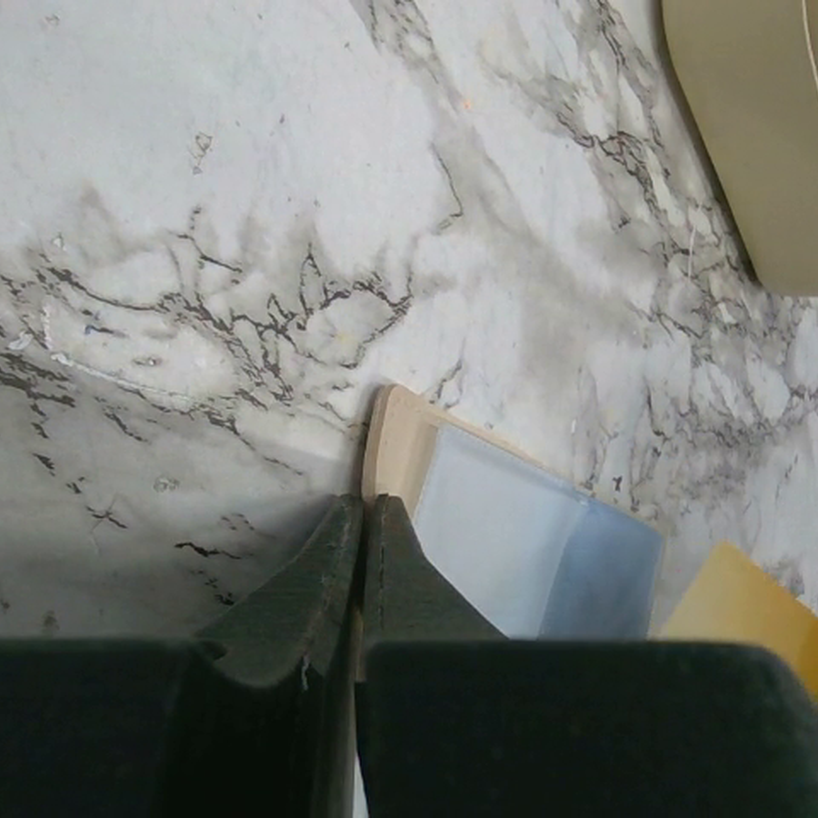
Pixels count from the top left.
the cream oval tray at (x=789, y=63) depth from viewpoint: 8.4 inches
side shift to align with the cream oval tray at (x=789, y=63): Right: 4.8 inches
